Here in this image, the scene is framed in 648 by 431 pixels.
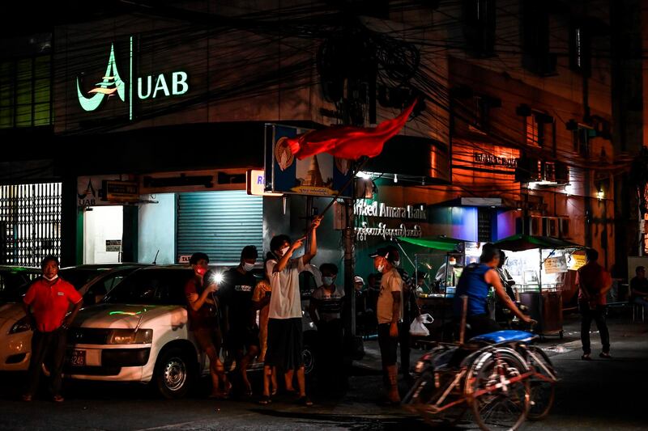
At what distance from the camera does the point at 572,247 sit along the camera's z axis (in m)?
20.8

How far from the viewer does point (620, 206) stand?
37.3 meters

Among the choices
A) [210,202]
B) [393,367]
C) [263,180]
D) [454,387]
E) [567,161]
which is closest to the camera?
[454,387]

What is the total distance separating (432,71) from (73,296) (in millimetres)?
14132

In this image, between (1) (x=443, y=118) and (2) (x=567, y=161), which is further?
(2) (x=567, y=161)

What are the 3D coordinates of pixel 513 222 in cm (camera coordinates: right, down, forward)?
(616, 24, 2875)

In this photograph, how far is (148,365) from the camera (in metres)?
10.9

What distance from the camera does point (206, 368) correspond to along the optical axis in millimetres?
11680

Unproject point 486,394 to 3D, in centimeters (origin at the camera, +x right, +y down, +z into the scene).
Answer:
(163, 180, 888)

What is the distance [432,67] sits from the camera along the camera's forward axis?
78.4 feet

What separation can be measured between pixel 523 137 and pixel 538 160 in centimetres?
100

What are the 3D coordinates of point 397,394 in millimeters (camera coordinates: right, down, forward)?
(894, 2183, 10766)

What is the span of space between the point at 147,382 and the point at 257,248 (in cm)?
926

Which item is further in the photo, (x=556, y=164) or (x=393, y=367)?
(x=556, y=164)

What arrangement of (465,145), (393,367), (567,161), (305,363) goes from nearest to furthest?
(393,367), (305,363), (465,145), (567,161)

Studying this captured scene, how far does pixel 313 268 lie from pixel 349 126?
2.32 meters

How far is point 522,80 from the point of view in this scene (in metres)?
29.6

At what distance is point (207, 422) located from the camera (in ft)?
31.4

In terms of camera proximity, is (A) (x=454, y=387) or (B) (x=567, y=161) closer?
(A) (x=454, y=387)

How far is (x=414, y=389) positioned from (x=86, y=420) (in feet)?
11.8

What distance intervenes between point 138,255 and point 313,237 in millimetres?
12031

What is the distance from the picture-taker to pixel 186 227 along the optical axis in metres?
21.6

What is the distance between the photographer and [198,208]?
2138cm
